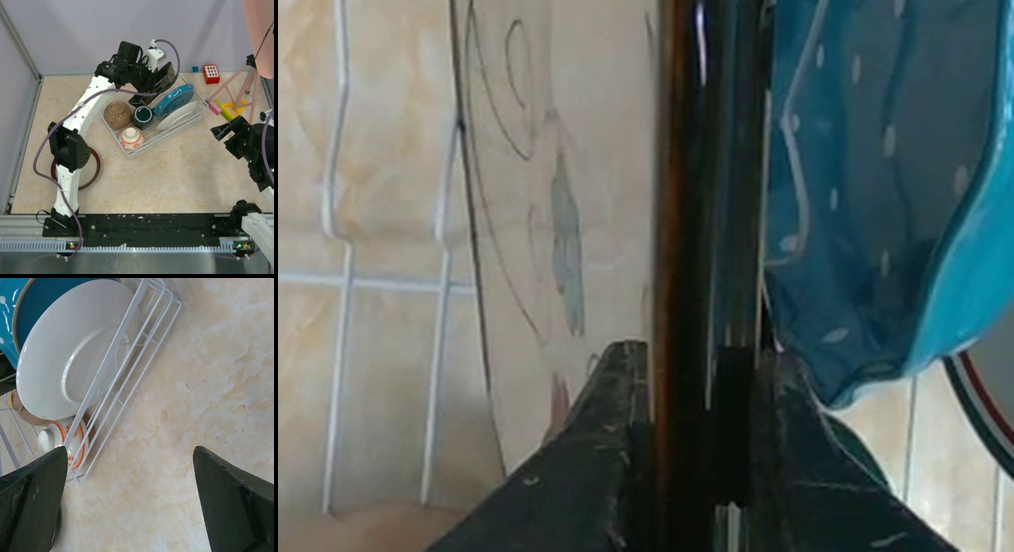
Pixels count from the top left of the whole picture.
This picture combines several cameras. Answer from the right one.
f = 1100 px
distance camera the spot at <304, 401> It's roughly 374 millimeters from the lens.
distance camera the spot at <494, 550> It's roughly 82 millimeters from the lens.
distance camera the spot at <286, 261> It's roughly 374 millimeters from the lens.
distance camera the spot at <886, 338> It's roughly 204 millimeters from the lens.
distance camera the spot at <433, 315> It's roughly 371 millimeters from the lens.
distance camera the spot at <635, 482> It's roughly 99 millimeters from the lens.
